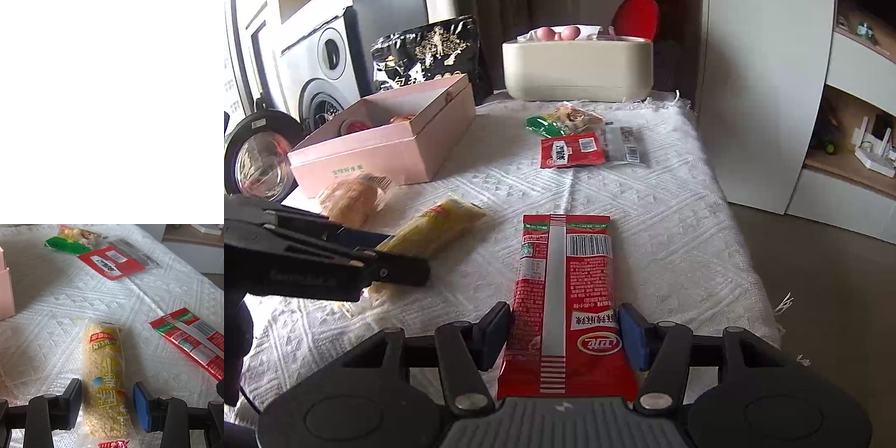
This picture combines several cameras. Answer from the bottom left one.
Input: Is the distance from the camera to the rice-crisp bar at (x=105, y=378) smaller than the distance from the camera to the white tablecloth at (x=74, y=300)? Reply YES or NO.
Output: YES.
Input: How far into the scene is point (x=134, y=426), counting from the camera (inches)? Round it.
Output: 6 inches.
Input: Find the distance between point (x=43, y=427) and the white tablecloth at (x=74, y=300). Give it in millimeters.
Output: 180 millimeters.
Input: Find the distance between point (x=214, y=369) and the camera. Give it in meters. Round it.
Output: 0.19 meters.
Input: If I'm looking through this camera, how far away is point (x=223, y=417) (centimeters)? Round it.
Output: 8 centimeters.
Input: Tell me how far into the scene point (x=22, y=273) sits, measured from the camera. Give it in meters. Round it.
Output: 0.26 meters.
